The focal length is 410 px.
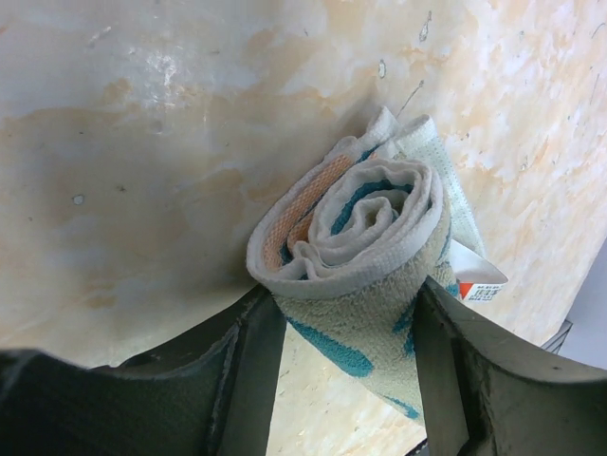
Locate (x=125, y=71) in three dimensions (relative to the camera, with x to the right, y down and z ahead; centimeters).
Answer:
(-3.9, -3.4, 9.4)

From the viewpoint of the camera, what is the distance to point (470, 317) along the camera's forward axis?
9.6 cm

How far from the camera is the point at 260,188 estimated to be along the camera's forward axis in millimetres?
130

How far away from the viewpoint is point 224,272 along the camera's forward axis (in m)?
0.14

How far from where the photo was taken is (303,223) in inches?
5.26

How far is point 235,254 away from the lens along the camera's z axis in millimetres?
135

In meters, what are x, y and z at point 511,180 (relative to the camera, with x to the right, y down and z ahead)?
(0.138, -0.031, 0.258)

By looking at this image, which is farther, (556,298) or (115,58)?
(556,298)

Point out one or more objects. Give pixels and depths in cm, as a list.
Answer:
- teal-and-white towel (363, 223): 12.3 cm

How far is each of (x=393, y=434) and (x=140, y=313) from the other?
257 mm

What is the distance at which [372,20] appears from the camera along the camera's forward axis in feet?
0.43

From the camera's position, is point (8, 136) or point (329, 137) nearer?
point (8, 136)

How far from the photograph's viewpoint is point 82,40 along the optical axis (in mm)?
87

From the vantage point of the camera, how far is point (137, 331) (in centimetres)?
12.4

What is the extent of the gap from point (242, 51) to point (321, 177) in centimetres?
4.5

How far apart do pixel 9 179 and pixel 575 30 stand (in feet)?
0.93

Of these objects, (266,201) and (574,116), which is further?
(574,116)
